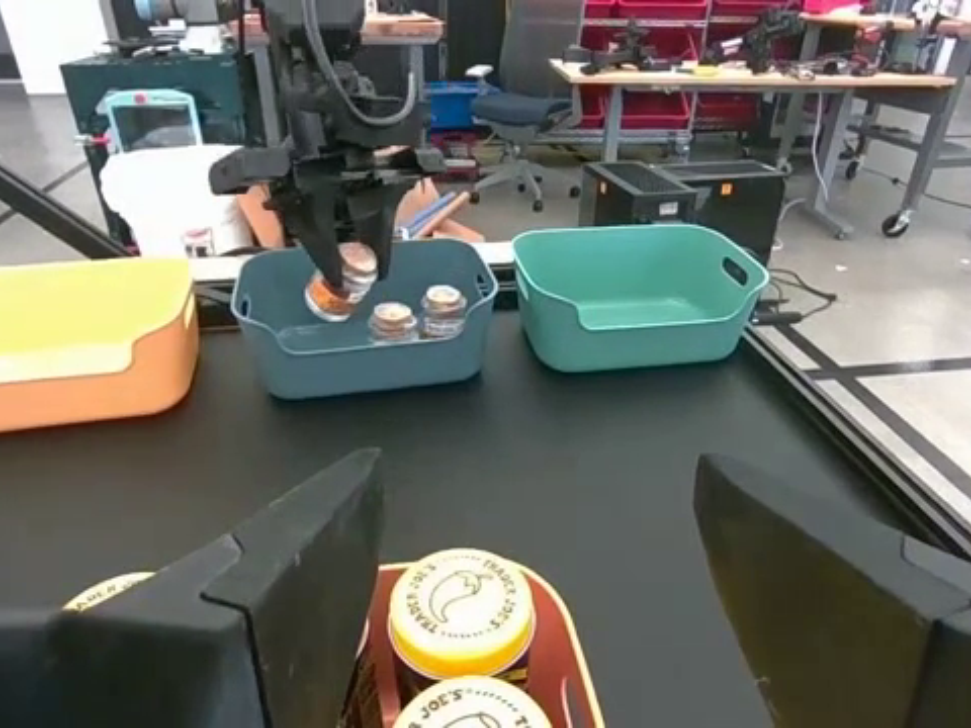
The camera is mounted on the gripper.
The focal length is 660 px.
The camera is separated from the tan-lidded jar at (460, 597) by 22.2 cm.
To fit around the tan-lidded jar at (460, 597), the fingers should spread 4.8 cm.
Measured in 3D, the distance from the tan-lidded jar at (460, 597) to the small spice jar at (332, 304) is 34.1 cm.
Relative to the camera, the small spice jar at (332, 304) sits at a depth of 51.8 cm.
